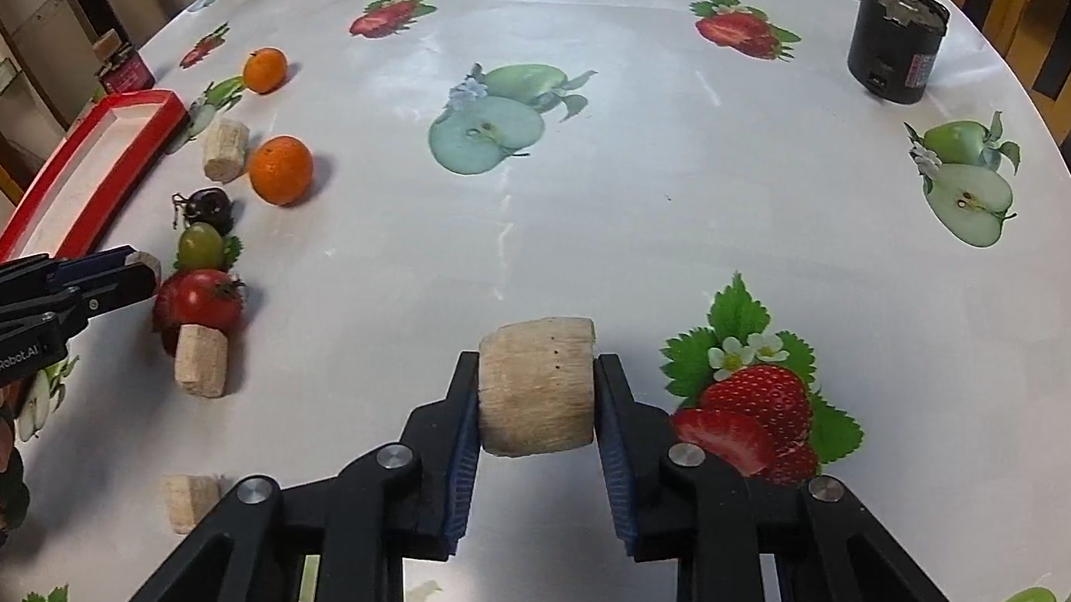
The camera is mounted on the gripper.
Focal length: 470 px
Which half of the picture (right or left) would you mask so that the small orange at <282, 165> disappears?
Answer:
Left.
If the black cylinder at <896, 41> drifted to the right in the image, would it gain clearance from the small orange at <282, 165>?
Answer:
Yes.
